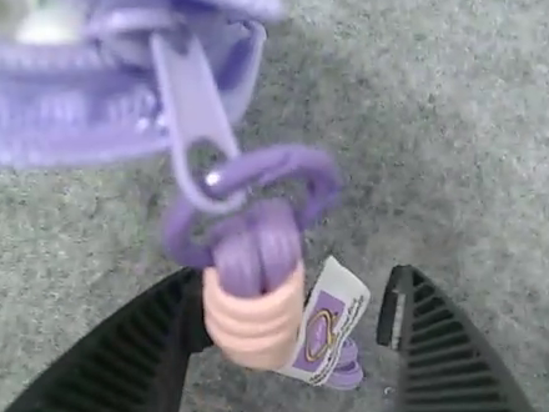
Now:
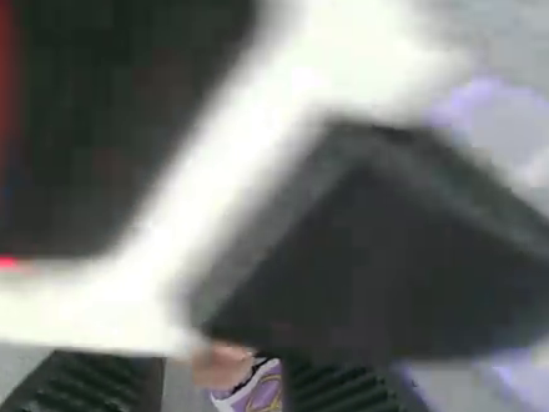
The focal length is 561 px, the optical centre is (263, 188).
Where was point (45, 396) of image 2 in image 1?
on the gripper
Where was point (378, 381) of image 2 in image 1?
on the gripper
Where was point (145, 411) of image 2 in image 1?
on the gripper
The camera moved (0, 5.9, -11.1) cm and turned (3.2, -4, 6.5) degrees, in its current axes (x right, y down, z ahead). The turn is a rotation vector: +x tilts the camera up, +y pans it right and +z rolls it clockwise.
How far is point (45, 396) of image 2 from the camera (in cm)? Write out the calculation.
Same point in image 1: it moves with the camera, so can't triangulate
Estimated depth ≈ 8.6 cm
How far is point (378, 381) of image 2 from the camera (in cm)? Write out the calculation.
Same point in image 1: it moves with the camera, so can't triangulate
Estimated depth ≈ 9.5 cm
